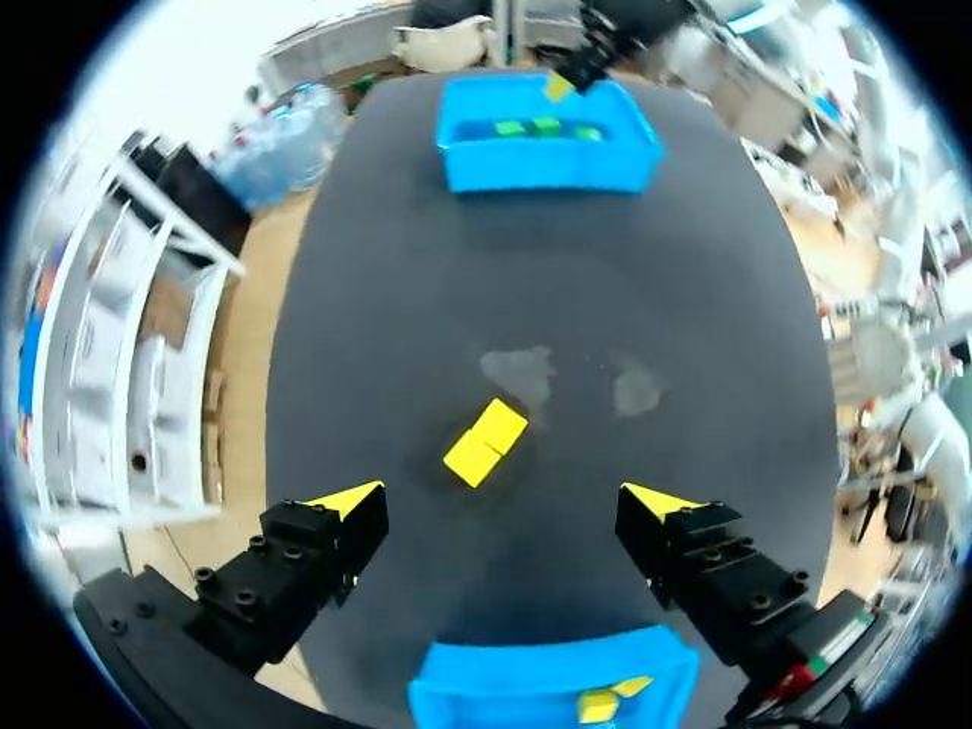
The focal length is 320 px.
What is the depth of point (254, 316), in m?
1.10
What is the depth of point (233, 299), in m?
1.12
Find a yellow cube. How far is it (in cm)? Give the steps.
Location: (471, 459)
Edges: (455, 446), (488, 472)
Span in pixels = √((488 − 455)² + (472 − 446)²) = 42 px
Actual span ≈ 3.0 cm
Depth = focal length × actual span ÷ span in pixels = 320 × 3.0 ÷ 42 = 22.9 cm
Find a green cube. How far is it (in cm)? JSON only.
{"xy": [504, 128], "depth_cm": 29.6}
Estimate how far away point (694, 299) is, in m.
0.28
